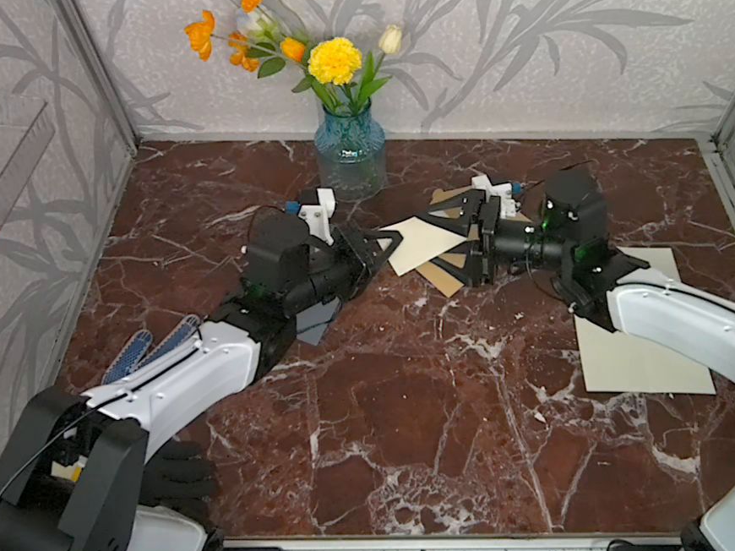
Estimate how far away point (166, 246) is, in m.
1.074
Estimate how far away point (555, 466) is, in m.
0.842
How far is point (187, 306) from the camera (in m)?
1.002
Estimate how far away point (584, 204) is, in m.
0.661
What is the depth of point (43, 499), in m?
0.447
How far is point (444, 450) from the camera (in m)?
0.853
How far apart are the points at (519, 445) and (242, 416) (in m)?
0.390
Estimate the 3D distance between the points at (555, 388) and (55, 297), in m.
0.810
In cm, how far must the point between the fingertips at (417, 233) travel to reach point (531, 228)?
14.4
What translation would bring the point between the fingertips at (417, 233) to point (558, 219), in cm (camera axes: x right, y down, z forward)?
15.2, -2.3, -10.9
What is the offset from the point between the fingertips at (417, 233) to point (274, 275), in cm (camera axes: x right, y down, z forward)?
-15.4, 3.3, -14.3
